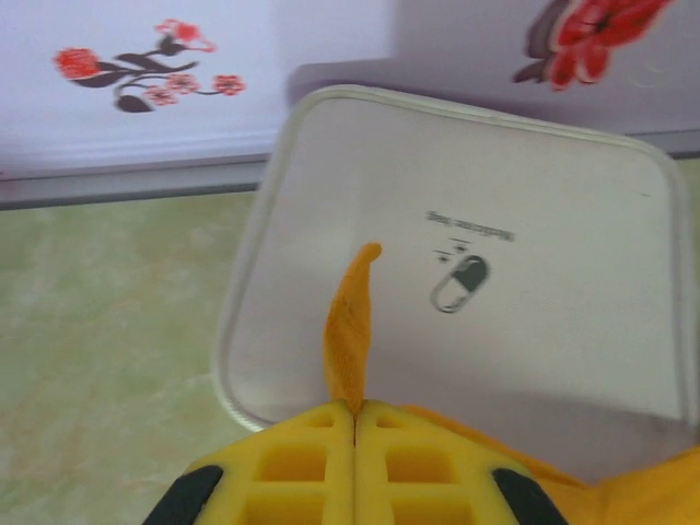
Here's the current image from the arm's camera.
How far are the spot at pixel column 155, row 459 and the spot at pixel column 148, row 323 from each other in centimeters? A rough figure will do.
about 10 centimetres
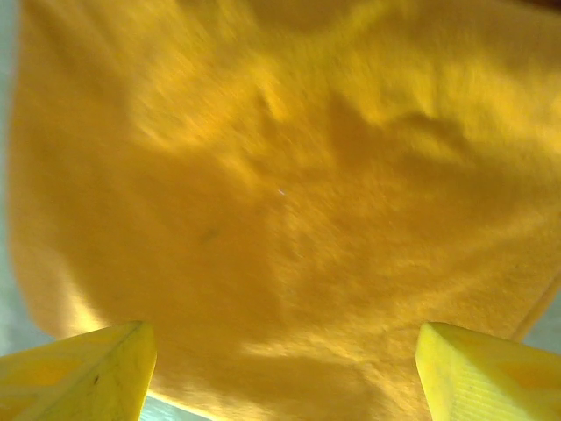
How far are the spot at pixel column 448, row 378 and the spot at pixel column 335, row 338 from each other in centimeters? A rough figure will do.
about 8 centimetres
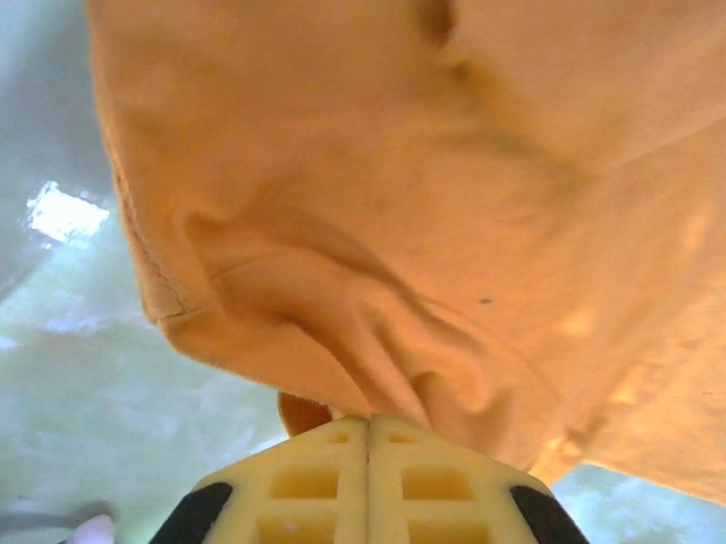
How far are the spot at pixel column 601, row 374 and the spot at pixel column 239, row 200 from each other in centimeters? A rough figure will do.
about 15 centimetres
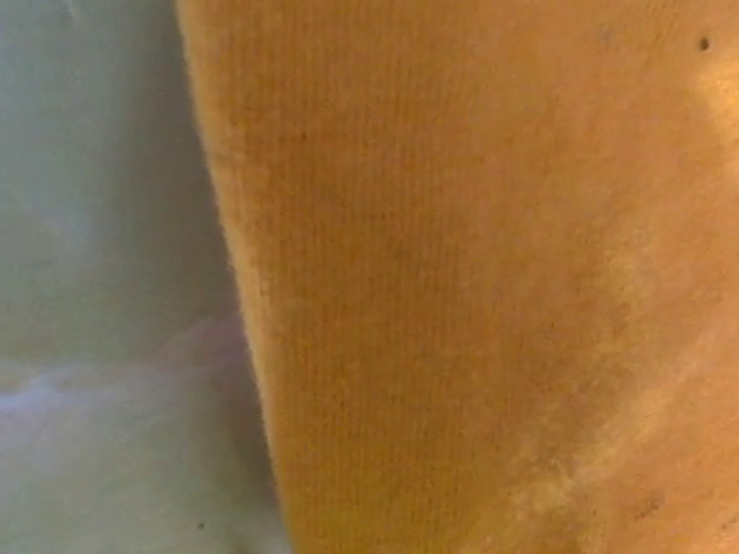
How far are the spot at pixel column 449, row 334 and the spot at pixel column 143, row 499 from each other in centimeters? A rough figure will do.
about 3 centimetres
